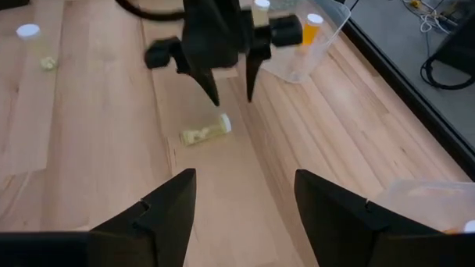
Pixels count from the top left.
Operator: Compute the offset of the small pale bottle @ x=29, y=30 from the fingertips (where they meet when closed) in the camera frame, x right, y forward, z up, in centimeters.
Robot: (-27.5, 23.0, 16.1)
